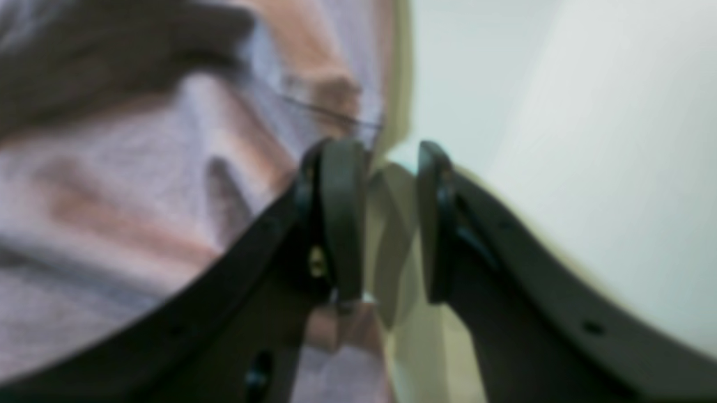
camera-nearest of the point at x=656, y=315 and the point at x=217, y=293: the point at x=217, y=293
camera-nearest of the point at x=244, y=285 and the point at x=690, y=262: the point at x=244, y=285
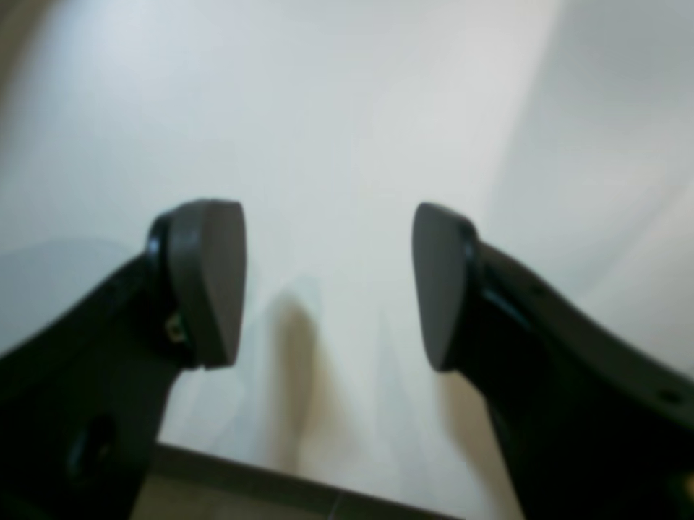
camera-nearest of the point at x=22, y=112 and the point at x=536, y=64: the point at x=22, y=112
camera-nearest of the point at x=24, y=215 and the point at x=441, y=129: the point at x=24, y=215
